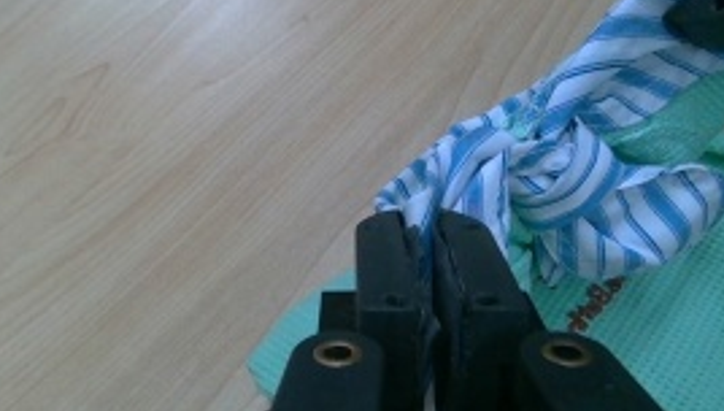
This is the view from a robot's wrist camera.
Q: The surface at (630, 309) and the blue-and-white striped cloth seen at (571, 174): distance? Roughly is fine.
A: They're about 0.10 meters apart.
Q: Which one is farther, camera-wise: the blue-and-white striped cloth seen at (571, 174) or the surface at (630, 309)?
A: The surface at (630, 309) is further away.
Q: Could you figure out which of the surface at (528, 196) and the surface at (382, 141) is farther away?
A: The surface at (382, 141) lies farther out.
